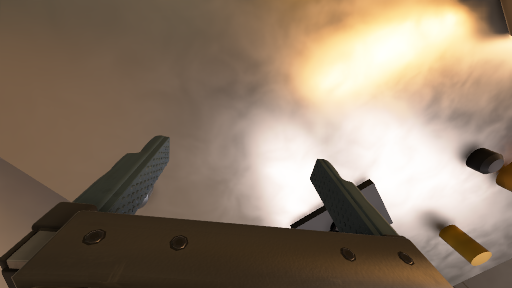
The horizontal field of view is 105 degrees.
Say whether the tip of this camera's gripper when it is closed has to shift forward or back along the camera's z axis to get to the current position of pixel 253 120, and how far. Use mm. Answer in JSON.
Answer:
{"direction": "forward", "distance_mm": 113}

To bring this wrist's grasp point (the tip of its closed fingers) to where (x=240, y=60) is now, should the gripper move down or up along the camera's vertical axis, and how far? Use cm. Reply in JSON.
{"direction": "up", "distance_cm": 11.0}

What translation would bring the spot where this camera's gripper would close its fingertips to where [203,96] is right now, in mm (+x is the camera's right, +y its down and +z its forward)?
(-57, -70, 92)

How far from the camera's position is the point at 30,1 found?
0.611 feet

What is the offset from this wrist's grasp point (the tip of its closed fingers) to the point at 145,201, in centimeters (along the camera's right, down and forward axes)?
(-14.2, 6.6, 11.7)

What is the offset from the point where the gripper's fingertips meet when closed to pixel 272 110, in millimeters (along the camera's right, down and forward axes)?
(30, -56, 111)

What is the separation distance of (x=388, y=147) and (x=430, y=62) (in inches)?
5.01

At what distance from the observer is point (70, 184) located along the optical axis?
0.269m

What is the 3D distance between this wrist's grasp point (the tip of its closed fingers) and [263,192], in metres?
0.181

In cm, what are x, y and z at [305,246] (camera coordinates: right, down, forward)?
(1.5, 3.1, 6.1)

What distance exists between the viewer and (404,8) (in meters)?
0.232

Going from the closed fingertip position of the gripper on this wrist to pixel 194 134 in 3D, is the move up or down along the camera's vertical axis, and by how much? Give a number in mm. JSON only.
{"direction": "up", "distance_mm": 24}

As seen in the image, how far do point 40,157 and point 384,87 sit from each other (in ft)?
1.501

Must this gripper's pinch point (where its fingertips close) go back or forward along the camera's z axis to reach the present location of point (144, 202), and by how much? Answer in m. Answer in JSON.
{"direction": "forward", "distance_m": 0.117}

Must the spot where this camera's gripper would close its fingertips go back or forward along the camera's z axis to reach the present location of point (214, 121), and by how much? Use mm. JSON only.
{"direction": "forward", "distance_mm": 107}

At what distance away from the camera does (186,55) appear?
0.222 metres

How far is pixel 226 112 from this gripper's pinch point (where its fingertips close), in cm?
12.0
